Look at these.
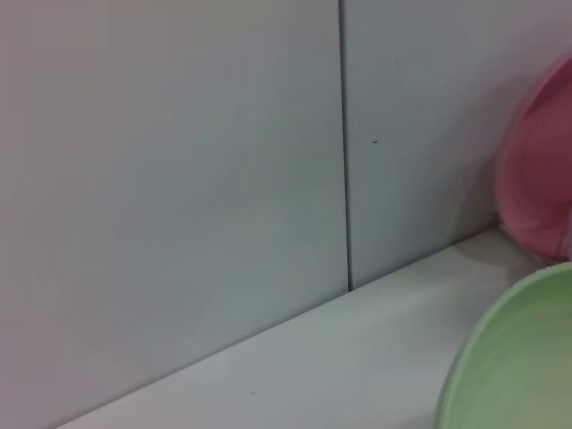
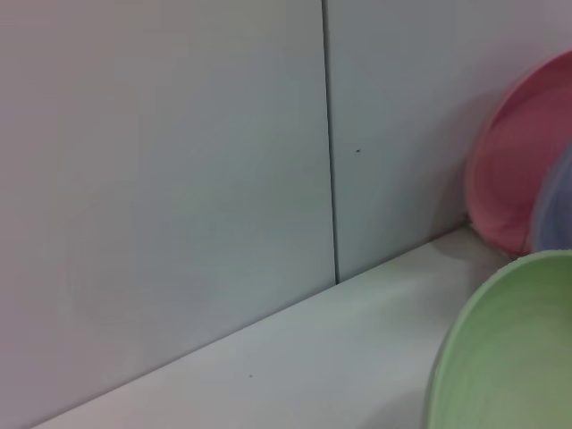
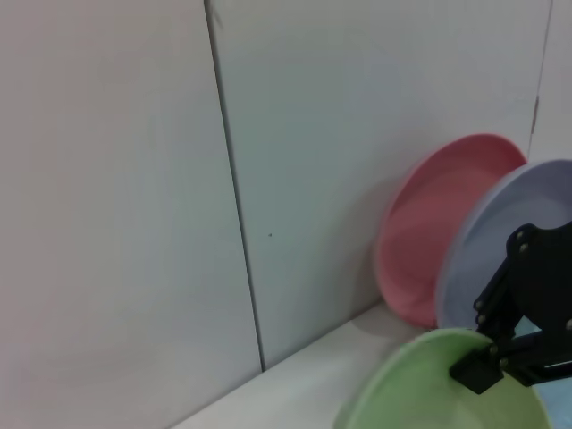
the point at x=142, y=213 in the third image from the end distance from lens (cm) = 39
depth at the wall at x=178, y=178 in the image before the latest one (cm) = 39
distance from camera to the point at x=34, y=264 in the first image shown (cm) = 37
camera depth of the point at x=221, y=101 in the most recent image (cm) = 40
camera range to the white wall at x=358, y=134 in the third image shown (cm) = 50
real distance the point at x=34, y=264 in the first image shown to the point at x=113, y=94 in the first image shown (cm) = 12
